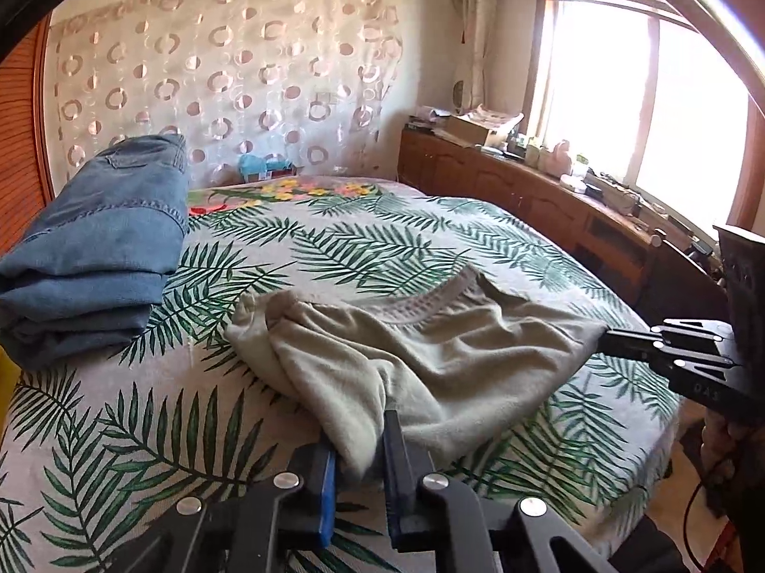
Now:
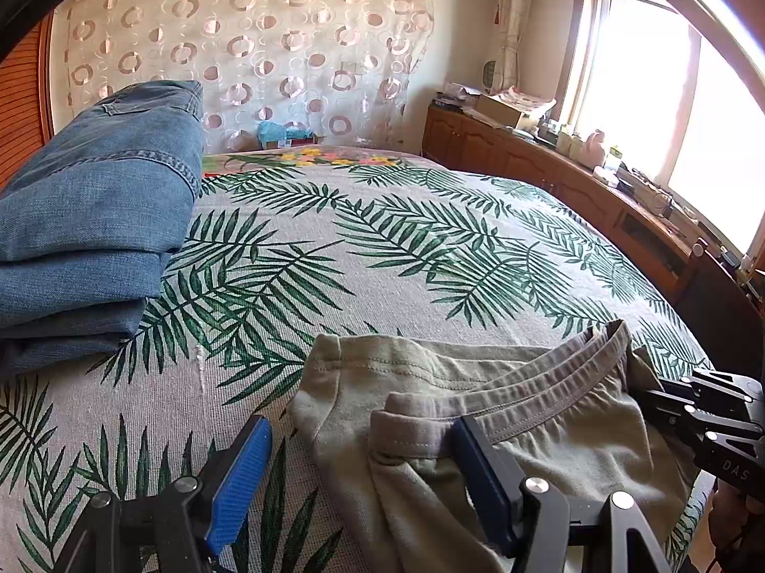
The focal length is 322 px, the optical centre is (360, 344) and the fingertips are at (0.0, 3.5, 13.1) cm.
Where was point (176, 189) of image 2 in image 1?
[170, 229]
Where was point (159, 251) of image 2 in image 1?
[161, 272]
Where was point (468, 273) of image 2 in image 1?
[393, 278]
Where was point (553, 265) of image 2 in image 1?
[480, 266]
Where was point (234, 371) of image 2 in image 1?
[213, 351]
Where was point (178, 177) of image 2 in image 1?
[171, 220]
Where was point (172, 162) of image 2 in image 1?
[167, 209]
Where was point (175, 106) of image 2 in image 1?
[165, 161]
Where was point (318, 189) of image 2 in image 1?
[281, 223]
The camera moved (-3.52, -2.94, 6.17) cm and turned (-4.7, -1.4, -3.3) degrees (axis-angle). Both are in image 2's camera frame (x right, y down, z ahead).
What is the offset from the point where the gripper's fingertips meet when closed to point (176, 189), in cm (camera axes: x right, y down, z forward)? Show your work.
In image 1: (170, 229)
Lens distortion: too large to triangulate
Depth ≈ 14.3 cm
Right of the camera ≈ -10.3 cm
Down from the camera ≈ -8.7 cm
From the fingertips = (right, down, depth) - fingertips = (-10.3, -8.7, 14.3) - (0.0, 3.5, 13.1) = (-10.3, -12.2, 1.2) cm
Between the fingers? no
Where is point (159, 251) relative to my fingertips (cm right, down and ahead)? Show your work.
In image 1: (161, 272)
Lens distortion: too large to triangulate
Depth ≈ 13.6 cm
Right of the camera ≈ -10.2 cm
Down from the camera ≈ -4.8 cm
From the fingertips = (right, down, depth) - fingertips = (-10.2, -4.8, 13.6) - (0.0, 3.5, 13.1) = (-10.2, -8.3, 0.5) cm
Between the fingers? no
